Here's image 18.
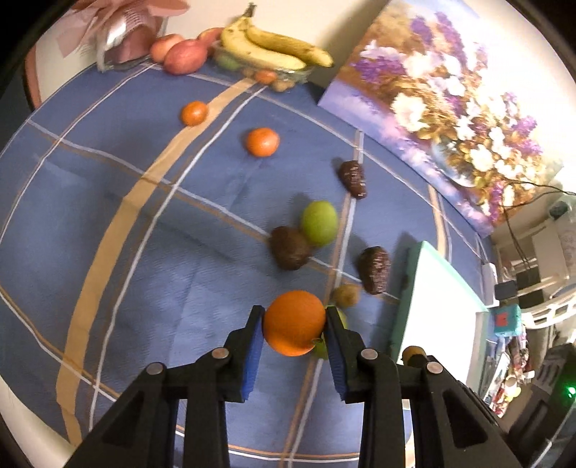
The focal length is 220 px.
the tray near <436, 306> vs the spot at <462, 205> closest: The tray near <436, 306>
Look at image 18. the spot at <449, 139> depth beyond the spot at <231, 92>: 1.7 in
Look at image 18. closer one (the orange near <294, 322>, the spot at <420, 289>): The orange near <294, 322>
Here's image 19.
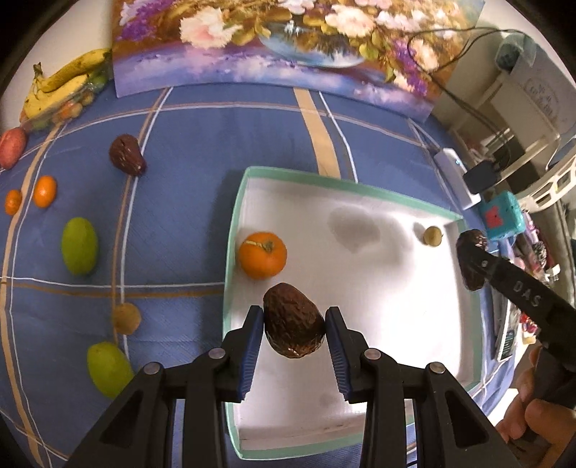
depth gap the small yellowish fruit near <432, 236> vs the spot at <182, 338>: 3.0 in
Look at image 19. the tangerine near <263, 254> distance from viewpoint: 6.0 in
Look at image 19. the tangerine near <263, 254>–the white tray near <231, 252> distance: 0.9 in
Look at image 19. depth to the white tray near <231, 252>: 5.9 in
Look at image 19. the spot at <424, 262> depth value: 9.0 in
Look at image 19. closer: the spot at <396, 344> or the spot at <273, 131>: The spot at <396, 344>
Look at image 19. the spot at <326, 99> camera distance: 11.2 in
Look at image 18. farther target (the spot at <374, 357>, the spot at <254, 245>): The spot at <254, 245>
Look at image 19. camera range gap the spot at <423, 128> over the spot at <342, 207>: 5.3 in
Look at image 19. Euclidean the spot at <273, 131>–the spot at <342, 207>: 4.7 in
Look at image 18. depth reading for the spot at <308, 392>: 7.3 in
